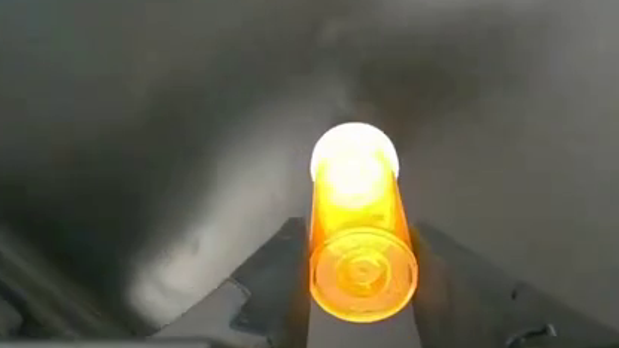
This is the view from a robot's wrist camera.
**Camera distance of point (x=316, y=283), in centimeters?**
9.7 centimeters

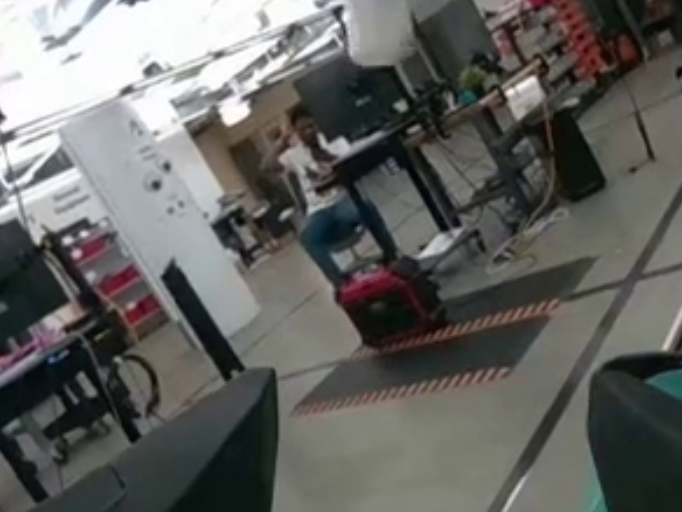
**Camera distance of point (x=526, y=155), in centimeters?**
441.1 centimeters

